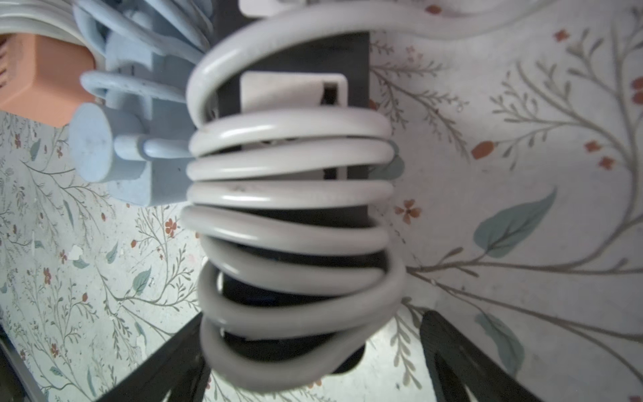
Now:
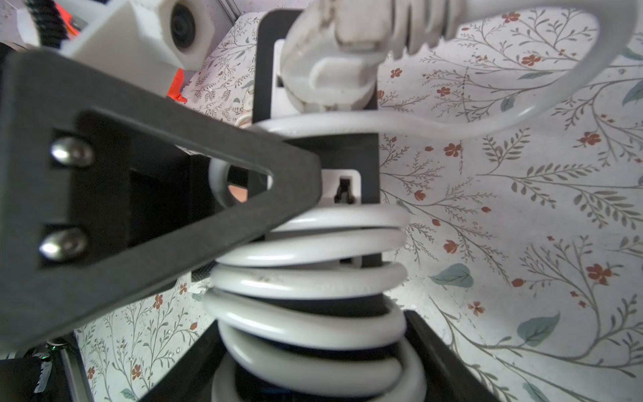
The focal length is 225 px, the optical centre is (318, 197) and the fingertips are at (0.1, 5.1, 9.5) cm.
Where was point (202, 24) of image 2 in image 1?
out of view
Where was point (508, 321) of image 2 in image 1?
[459, 223]
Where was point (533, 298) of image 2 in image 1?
[509, 173]
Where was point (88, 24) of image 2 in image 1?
out of view
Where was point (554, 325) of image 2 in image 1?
[543, 214]
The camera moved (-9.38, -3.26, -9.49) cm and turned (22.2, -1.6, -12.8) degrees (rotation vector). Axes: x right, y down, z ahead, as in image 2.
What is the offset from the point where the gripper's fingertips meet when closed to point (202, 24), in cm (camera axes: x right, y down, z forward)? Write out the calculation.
In image 1: out of view, so can't triangulate
Estimated depth: about 10.9 cm
Right of the camera: about -5.7 cm
Down from the camera: about -7.8 cm
Offset = (right, down, depth) - fingertips = (-5.7, -7.8, 10.9) - (0.1, 5.1, 9.5) = (-5.8, -12.9, 1.4) cm
Would closing now pinch that exact spot? no
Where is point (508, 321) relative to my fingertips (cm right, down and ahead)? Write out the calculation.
In image 1: (459, 223)
Lens distortion: small, but non-square pixels can throw off triangulation
Estimated depth: about 17.7 cm
Right of the camera: about 15.0 cm
Down from the camera: about 9.2 cm
Offset = (right, down, depth) - fingertips = (15.0, 9.2, 17.7) - (0.1, 5.1, 9.5) = (14.9, 4.1, 8.2) cm
Would closing now pinch that exact spot? no
